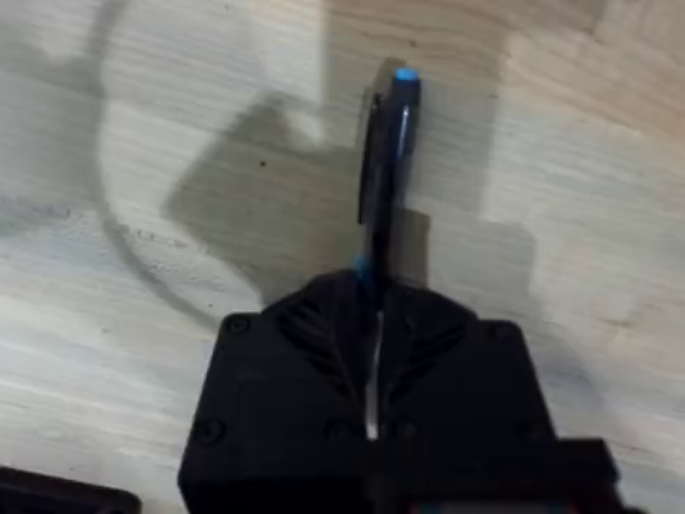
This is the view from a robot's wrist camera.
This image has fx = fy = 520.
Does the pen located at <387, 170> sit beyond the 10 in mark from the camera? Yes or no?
no

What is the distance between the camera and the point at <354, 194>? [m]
0.190 m

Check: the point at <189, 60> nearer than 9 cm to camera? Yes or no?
no

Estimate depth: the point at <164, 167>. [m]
0.188 m

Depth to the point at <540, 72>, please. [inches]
6.6 in

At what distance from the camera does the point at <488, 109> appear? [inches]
6.8 in

